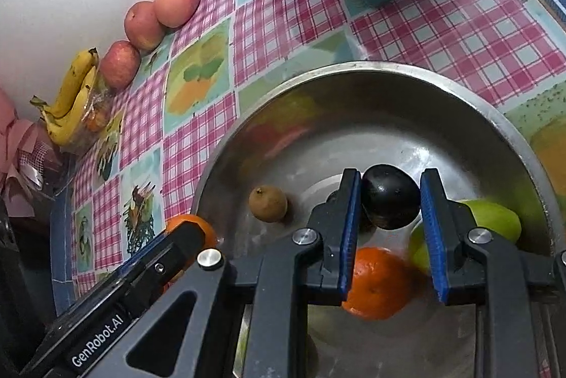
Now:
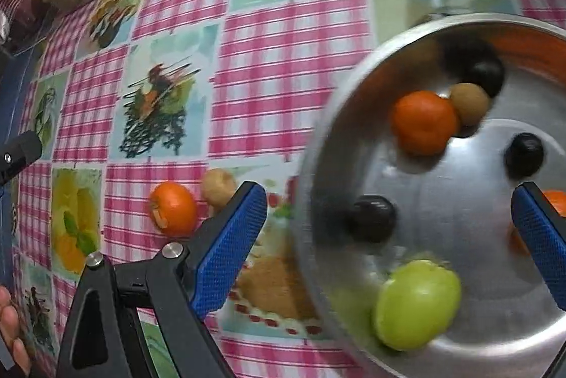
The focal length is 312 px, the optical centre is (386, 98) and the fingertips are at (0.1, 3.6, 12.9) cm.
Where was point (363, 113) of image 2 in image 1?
[236, 200]
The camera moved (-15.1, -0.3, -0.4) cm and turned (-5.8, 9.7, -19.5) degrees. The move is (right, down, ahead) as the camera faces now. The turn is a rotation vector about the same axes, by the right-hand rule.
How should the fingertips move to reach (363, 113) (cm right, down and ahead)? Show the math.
Match in image 1: (236, 200)
Lens distortion: too large to triangulate
Estimated depth ≈ 17.9 cm
Right of the camera = (x - centre x) × depth / focal length = (363 - 386) × 17.9 / 312 = -1.3 cm
Down from the camera = (y - centre y) × depth / focal length = (113 - 98) × 17.9 / 312 = 0.9 cm
From the fingertips = (right, down, depth) - fingertips = (-1.3, 0.9, 17.9) - (0.1, 3.6, 12.9) = (-1.4, -2.7, 5.0) cm
Between the fingers? no
